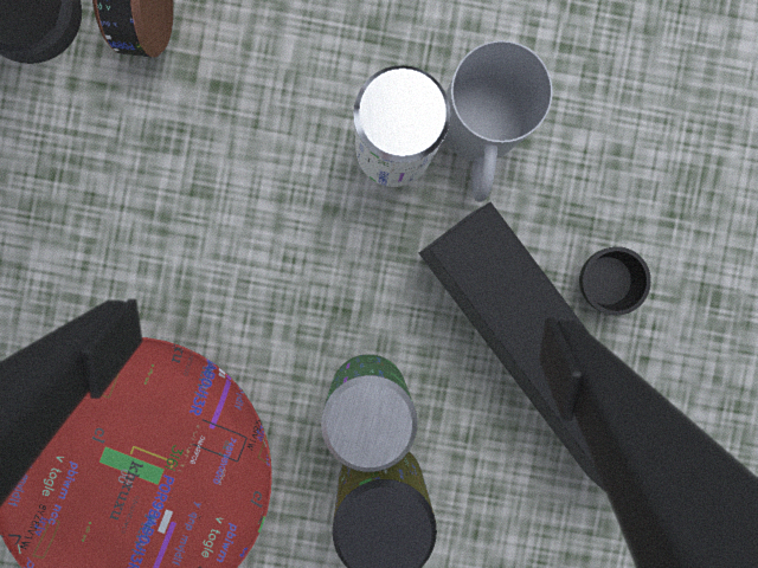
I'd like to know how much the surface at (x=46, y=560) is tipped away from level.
24 degrees
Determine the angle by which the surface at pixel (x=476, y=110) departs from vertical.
90 degrees
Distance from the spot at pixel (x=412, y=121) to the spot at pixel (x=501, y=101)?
152 millimetres
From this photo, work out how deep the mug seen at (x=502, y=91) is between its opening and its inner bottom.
77 millimetres
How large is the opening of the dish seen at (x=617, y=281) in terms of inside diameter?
51 millimetres
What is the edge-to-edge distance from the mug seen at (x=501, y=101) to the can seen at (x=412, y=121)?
10 millimetres
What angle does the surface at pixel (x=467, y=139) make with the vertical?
0 degrees
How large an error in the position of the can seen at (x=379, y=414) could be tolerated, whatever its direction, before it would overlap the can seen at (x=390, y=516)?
10 millimetres
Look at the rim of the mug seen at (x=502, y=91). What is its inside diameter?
73 millimetres
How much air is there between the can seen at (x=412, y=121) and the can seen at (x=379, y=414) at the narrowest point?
147 millimetres
